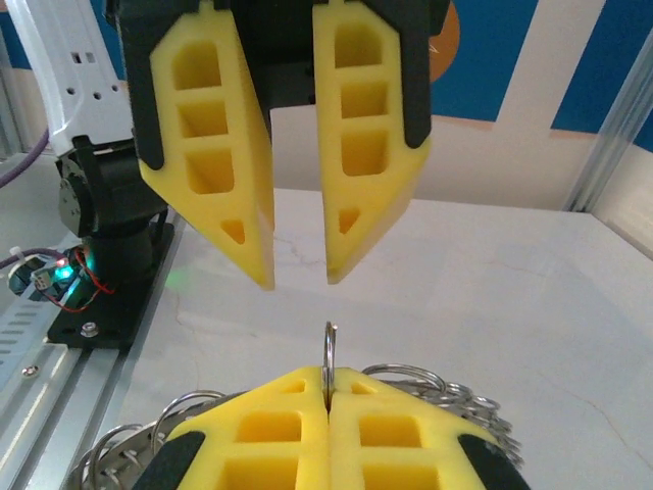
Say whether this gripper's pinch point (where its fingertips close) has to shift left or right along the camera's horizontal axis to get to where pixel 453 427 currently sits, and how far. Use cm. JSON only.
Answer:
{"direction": "right", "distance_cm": 2.0}

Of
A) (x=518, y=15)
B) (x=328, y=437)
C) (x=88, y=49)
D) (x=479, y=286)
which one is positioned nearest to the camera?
(x=328, y=437)

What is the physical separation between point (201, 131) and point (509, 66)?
2.270 feet

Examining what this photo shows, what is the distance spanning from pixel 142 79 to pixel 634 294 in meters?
0.639

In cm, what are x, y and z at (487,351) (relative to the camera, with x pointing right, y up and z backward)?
(16.5, -10.8, -40.4)

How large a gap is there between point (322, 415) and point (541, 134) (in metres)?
0.790

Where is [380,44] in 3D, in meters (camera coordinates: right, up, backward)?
(0.012, 0.044, -0.088)

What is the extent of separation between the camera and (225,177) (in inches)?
3.85

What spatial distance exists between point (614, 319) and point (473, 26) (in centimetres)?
45.8

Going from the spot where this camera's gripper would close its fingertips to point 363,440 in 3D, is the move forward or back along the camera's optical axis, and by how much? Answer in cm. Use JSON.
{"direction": "back", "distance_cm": 2.3}

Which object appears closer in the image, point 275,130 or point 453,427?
point 453,427

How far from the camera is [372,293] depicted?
0.458 meters

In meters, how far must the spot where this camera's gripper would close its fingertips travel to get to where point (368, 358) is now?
0.292

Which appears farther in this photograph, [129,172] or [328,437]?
[129,172]

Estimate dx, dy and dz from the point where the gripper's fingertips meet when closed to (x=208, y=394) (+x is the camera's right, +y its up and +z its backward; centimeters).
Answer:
(-9.2, -8.3, -21.7)

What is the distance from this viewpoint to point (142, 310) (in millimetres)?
379

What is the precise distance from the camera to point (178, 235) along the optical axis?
0.502m

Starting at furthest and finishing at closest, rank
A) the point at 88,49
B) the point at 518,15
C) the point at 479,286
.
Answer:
the point at 518,15
the point at 479,286
the point at 88,49

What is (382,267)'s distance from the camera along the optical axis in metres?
0.502

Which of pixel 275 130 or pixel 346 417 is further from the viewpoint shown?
pixel 275 130

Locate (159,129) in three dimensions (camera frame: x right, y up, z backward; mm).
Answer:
(-37, 26, -89)

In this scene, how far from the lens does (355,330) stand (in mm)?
405

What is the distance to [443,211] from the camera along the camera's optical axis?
2.178 feet

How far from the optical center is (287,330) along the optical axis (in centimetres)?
39.2

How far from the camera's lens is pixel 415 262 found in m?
0.522

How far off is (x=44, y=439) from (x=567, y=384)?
440 millimetres
